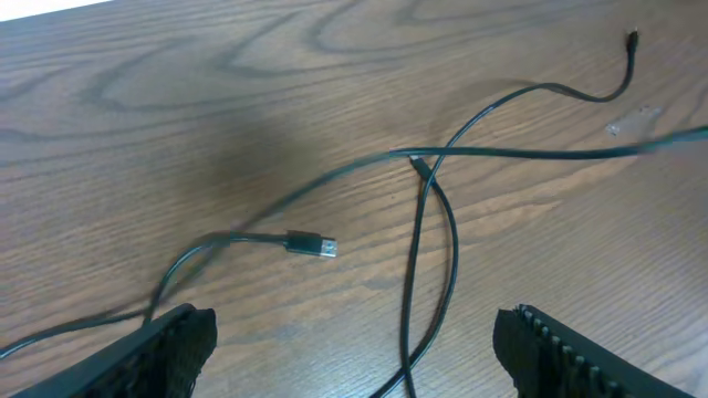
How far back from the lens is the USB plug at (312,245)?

about 28.9 cm

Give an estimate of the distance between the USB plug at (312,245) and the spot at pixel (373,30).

about 23.7 cm

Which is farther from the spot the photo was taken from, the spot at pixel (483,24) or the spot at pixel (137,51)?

the spot at pixel (483,24)

